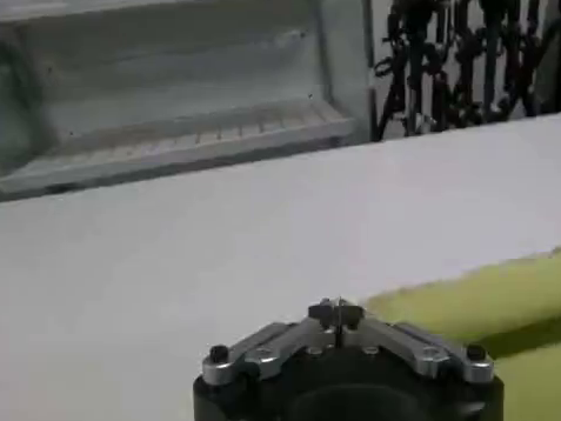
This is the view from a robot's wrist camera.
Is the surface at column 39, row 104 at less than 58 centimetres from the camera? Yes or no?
No.
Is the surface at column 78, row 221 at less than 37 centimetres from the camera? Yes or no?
No.
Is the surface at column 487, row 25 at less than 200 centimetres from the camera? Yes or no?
Yes.
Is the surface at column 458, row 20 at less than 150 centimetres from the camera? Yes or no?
Yes.
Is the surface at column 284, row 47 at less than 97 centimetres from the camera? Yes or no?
No.
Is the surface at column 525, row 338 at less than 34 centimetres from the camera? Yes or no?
Yes.
